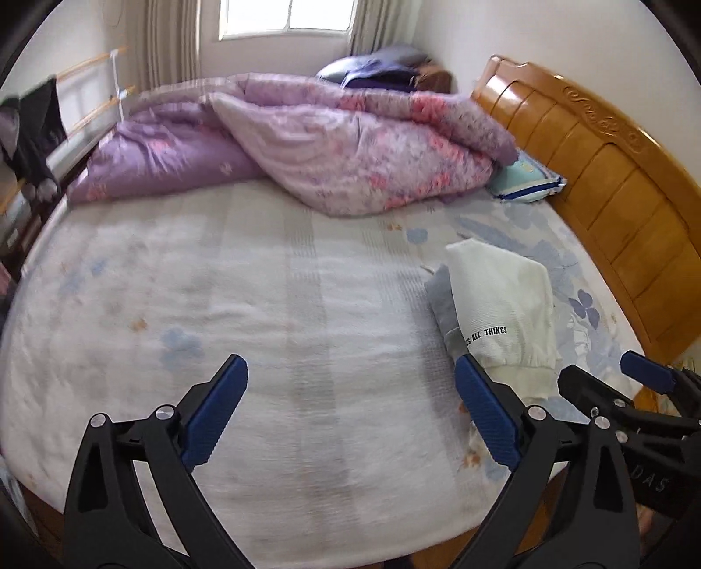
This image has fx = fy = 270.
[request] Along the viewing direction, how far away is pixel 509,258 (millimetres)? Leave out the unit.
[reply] 440
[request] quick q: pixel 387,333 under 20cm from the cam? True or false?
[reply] false
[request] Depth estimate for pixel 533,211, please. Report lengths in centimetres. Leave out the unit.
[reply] 85.8
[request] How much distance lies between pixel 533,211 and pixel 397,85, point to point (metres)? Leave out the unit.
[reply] 1.529
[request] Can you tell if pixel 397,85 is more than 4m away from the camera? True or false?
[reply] false
